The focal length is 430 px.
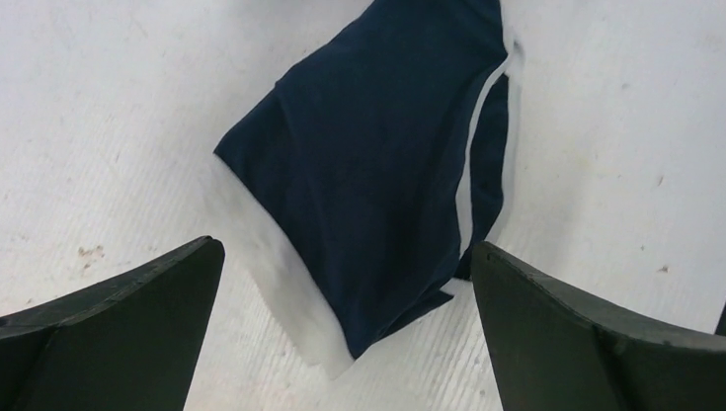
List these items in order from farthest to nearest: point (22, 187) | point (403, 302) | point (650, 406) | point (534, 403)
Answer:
point (22, 187), point (403, 302), point (534, 403), point (650, 406)

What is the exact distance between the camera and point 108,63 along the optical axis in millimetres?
257

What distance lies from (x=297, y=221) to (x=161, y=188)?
0.086 metres

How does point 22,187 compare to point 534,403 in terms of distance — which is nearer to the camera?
point 534,403

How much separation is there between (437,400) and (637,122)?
196mm

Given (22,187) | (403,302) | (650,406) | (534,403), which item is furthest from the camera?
(22,187)

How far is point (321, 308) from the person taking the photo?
0.245 m

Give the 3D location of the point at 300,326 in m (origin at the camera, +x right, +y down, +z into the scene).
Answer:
(-0.036, 0.070, 0.246)

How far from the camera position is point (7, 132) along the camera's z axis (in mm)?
256

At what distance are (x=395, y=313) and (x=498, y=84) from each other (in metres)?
0.142

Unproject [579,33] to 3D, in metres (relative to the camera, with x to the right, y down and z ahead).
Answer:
(0.127, -0.101, 0.248)

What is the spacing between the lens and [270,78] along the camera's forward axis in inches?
9.96

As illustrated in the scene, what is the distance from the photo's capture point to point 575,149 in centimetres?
24.5

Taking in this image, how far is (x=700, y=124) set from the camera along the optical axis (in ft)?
0.800

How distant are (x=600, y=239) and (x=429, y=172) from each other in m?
0.105

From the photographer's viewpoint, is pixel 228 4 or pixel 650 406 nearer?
pixel 650 406

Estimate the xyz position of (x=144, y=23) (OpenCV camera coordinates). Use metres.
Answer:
(-0.134, -0.112, 0.257)

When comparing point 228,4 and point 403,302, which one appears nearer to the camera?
point 403,302

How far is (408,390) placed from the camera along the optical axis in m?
0.242

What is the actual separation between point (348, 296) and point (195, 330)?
4.54 inches

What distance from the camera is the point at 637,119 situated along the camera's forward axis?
245mm

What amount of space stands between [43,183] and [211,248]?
18.6cm

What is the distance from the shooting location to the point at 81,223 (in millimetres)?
253
